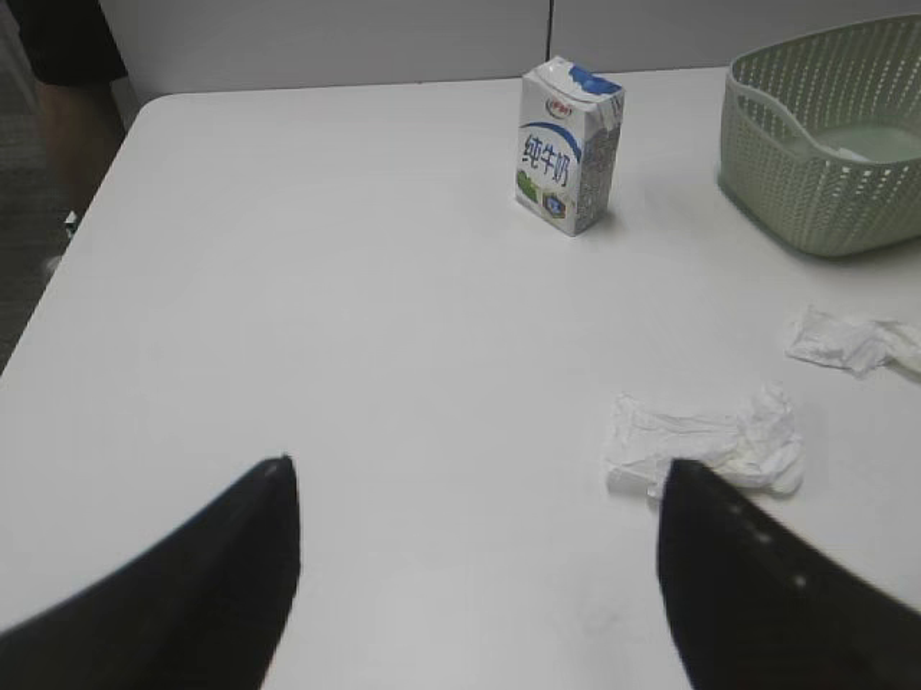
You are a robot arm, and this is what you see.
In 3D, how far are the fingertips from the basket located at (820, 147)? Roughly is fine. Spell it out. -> forty centimetres
